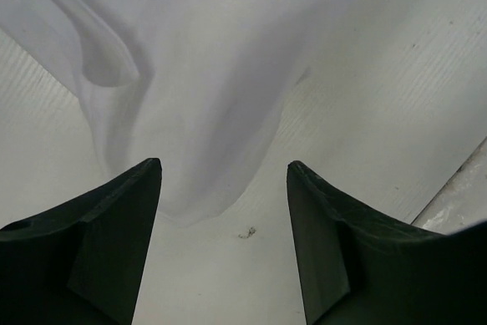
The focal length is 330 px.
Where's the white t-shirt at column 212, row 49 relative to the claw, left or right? Left, that's it.
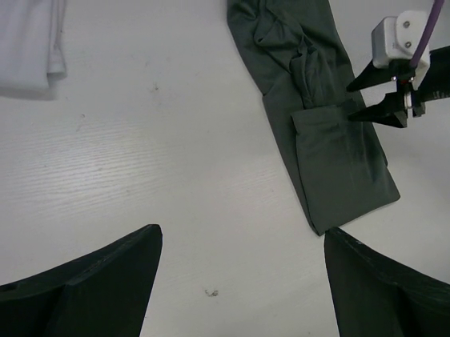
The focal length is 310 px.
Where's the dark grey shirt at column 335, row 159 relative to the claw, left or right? Right, that's it.
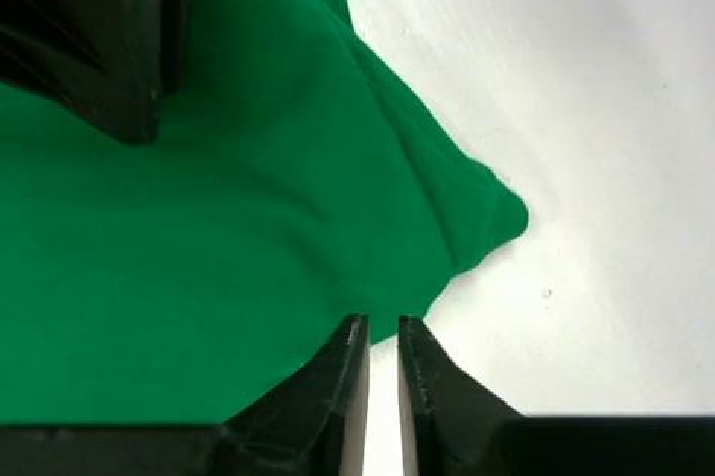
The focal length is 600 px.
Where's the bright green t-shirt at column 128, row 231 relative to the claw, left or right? Left, that's it.
